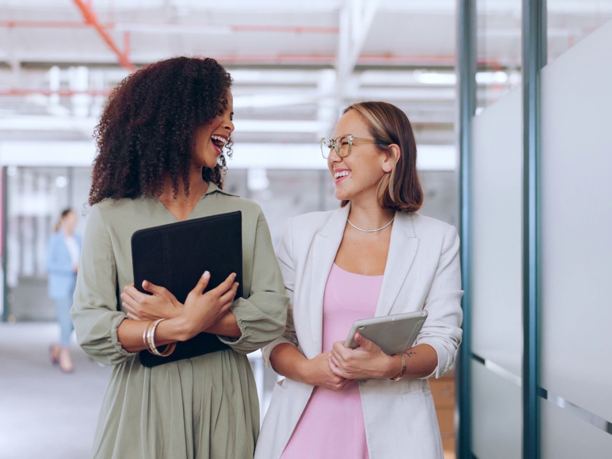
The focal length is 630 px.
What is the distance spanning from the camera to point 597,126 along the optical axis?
1.66 m

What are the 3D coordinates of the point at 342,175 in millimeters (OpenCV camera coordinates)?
(95, -139, 1624)

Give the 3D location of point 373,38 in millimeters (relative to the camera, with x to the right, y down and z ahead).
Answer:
(773, -2173, 7172)

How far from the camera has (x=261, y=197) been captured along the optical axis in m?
10.2

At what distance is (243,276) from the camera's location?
1.48 m

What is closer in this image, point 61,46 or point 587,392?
point 587,392

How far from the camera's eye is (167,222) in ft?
4.71

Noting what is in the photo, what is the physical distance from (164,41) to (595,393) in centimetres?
678

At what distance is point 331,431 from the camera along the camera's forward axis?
1.49 meters

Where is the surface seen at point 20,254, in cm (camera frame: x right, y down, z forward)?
(-461, 40, 1034)

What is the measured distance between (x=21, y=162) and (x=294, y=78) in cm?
453

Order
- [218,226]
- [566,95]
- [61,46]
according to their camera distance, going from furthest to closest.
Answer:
1. [61,46]
2. [566,95]
3. [218,226]

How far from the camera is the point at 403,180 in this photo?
5.34 feet

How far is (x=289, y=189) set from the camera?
398 inches

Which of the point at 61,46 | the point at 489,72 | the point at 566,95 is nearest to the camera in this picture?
the point at 566,95

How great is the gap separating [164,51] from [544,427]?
22.1 ft

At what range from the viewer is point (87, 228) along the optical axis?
1393mm

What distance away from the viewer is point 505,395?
2.40m

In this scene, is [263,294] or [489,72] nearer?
[263,294]

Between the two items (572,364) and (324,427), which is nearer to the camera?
(324,427)

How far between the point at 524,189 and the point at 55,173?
9.34 metres

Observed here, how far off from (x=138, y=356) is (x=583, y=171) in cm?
127

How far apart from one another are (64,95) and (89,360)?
3333 mm
